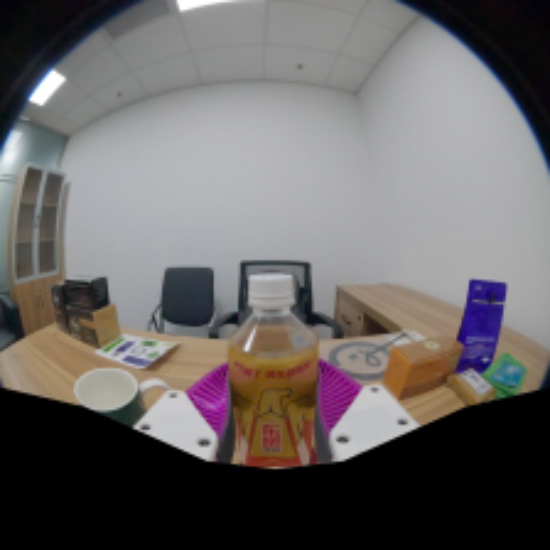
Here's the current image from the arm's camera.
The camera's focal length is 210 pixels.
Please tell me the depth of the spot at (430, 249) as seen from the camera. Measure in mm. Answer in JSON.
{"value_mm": 930}
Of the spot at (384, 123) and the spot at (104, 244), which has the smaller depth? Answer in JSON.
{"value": "spot at (384, 123)"}
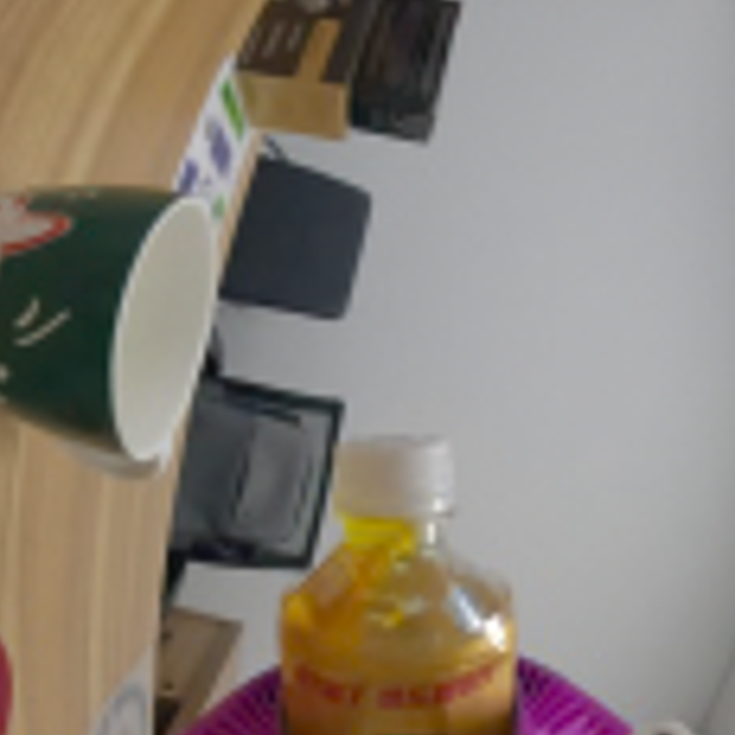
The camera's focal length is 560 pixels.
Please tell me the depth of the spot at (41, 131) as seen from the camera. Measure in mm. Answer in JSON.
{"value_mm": 193}
